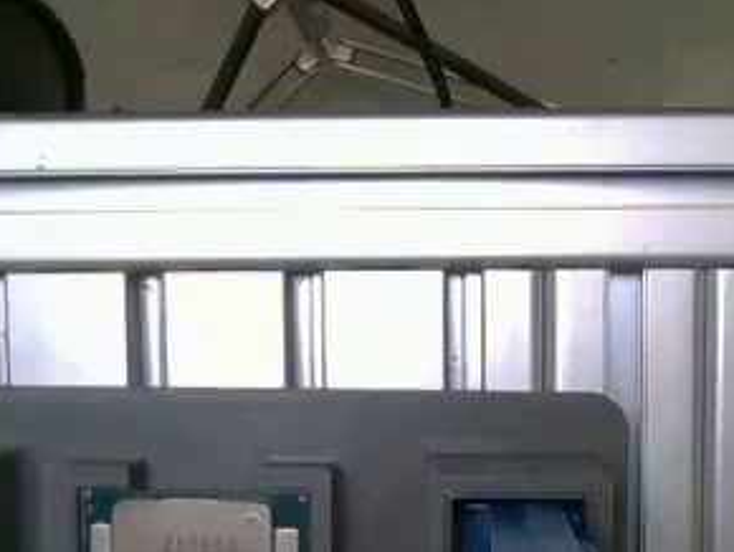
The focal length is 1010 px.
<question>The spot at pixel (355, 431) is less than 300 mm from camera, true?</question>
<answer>Yes.</answer>
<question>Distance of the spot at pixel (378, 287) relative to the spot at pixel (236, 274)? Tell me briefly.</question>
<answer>Roughly 35 mm in a straight line.</answer>
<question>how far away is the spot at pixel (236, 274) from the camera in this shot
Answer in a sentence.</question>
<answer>The spot at pixel (236, 274) sits about 254 mm away.</answer>
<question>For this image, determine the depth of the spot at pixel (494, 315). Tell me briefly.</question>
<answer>247 mm or so.</answer>
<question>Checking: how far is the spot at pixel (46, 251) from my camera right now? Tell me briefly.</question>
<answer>256 mm or so.</answer>
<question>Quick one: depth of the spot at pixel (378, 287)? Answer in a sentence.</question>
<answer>I'd estimate 250 mm.</answer>
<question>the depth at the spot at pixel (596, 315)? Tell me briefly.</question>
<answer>Around 245 mm.</answer>
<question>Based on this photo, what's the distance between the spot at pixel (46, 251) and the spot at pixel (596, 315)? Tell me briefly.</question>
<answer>Best guess: 136 mm.</answer>
